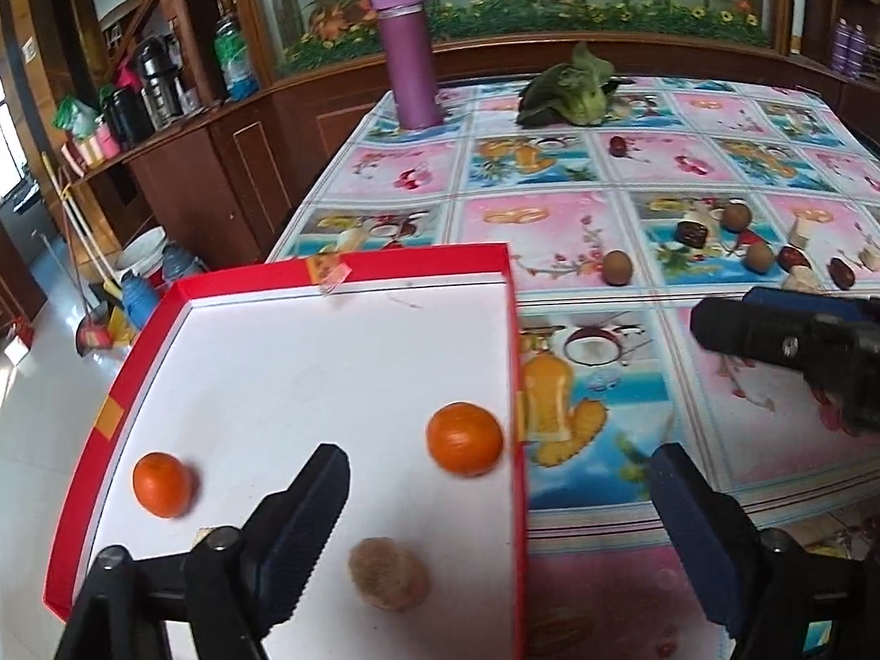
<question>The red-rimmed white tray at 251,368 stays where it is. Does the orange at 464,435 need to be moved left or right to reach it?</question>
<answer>Left.</answer>
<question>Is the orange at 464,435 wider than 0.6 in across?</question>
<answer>Yes.</answer>
